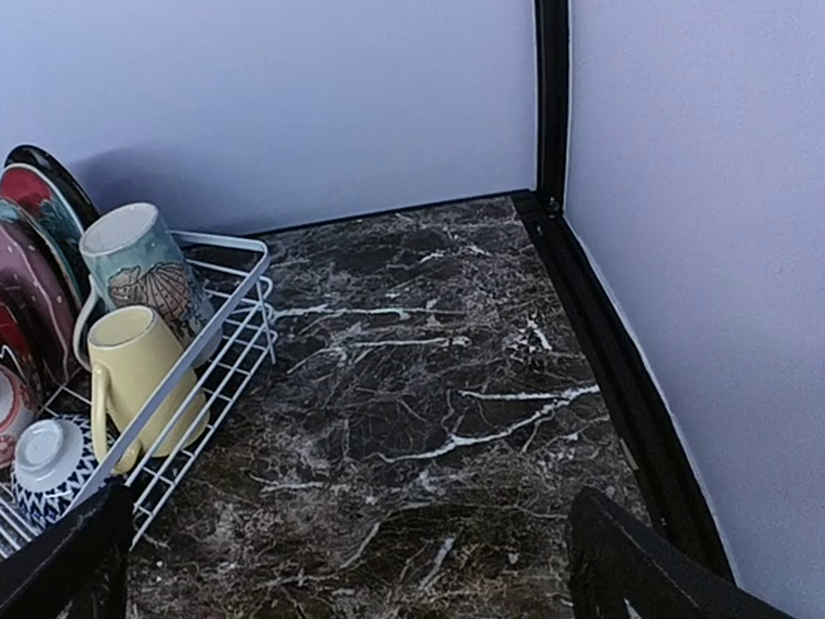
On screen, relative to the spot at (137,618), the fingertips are higher.
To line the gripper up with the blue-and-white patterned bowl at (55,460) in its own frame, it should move 8.7 inches to the left and 7.1 inches down.
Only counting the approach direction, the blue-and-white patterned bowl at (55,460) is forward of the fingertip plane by 6.3 inches.
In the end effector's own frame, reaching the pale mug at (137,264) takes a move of 6.6 inches to the left, 2.9 inches down and 10.9 inches forward.
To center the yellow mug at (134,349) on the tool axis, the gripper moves 6.0 inches to the left and 4.3 inches down.
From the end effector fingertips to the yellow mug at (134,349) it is 11.2 inches.
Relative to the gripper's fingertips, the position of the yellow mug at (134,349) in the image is higher.
